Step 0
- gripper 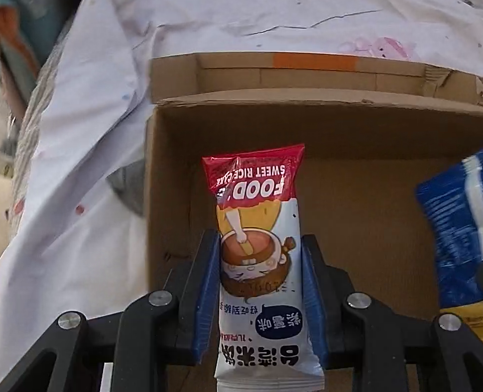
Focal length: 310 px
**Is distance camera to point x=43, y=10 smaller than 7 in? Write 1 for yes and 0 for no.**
0

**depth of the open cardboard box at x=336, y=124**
It's 7.5 in away.

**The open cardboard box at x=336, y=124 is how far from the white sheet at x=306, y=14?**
About 20.1 in.

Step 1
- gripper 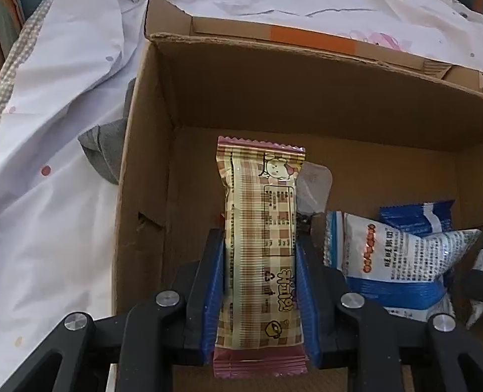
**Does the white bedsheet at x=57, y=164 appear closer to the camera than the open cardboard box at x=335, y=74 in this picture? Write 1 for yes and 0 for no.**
0

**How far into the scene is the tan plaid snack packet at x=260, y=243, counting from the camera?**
Maybe 4.4 in.

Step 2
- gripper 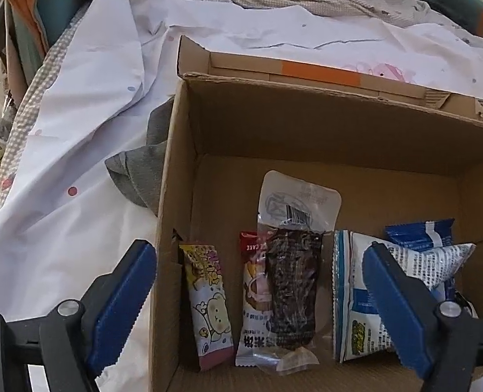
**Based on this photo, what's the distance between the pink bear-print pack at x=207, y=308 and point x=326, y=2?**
That's roughly 32.0 in.

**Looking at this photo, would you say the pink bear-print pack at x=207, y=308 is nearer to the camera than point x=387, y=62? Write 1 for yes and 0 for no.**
1

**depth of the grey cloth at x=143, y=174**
It's 10.4 in away.

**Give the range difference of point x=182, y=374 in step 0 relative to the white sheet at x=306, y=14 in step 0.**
Estimated -15.1 in.

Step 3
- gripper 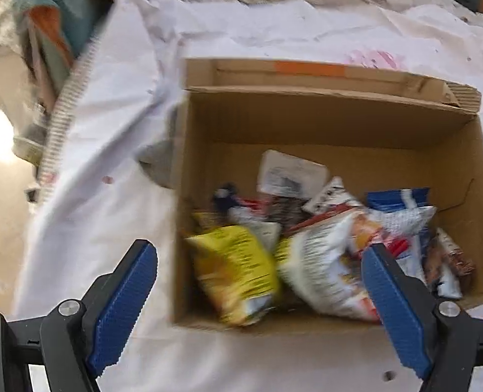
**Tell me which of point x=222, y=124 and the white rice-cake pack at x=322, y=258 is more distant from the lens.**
Point x=222, y=124, it's more distant.

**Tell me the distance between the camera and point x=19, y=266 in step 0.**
It's roughly 9.5 in from the lens.

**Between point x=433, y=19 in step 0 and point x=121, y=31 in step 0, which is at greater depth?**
point x=433, y=19 in step 0

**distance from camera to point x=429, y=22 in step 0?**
20.7 in.

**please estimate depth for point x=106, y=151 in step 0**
Looks like 13.5 in.

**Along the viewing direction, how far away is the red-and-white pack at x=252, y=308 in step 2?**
Depth: 8.5 in.

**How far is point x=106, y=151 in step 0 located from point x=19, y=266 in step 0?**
It's about 6.8 in.

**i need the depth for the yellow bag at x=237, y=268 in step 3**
Roughly 8.7 in from the viewpoint.

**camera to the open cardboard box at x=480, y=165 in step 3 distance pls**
9.0 in, roughly.

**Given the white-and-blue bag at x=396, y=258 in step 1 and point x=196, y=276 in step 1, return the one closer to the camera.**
Closer: point x=196, y=276 in step 1

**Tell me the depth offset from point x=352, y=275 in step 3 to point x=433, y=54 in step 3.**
Point x=433, y=54 in step 3 is farther by 13.1 in.

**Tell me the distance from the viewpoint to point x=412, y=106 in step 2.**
Roughly 6.8 in from the viewpoint.

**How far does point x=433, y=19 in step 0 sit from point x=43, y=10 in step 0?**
It comes to 31.3 in.

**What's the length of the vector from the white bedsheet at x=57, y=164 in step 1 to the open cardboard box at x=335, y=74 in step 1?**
That's roughly 10.1 in.

